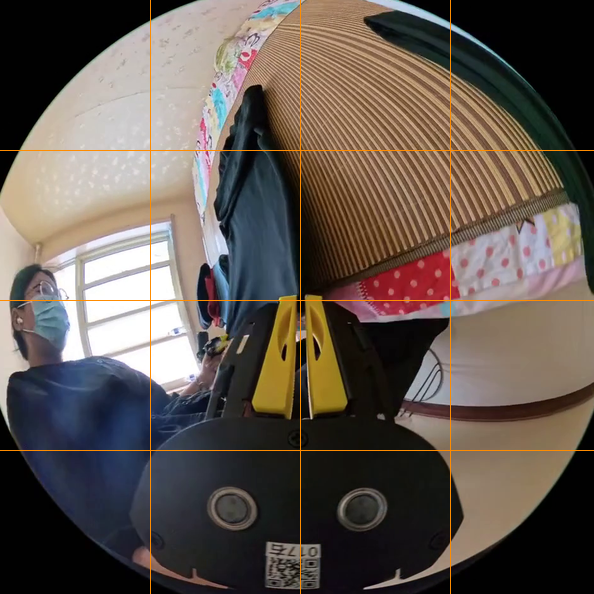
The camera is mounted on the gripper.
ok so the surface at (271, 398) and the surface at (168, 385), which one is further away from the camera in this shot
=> The surface at (168, 385), it's more distant.
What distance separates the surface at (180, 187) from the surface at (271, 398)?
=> Somewhere around 2.52 meters.
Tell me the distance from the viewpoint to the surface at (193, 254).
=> 1.87 meters from the camera.
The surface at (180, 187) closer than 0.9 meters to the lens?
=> No
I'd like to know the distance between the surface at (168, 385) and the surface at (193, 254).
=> Approximately 1.64 meters.
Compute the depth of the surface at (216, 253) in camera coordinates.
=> 1.03 meters.
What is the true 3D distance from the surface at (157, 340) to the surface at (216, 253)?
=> Approximately 1.61 meters.
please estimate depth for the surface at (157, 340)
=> 1.75 meters, roughly.
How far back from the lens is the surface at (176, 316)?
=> I'd say 1.91 meters.
